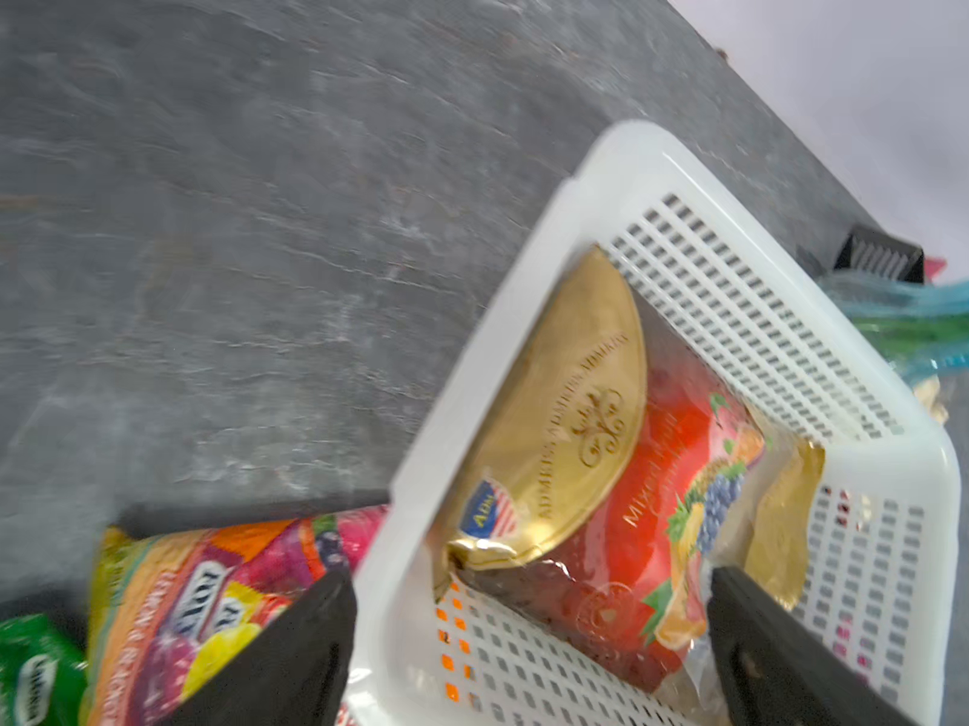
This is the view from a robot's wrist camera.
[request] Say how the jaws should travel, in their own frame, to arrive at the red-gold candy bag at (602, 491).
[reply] Using the gripper's own axes, the move from the fingertips to the red-gold candy bag at (602, 491) is 4.0cm to the right, 6.7cm down and 9.9cm forward.
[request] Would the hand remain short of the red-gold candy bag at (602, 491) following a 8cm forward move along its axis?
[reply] Yep
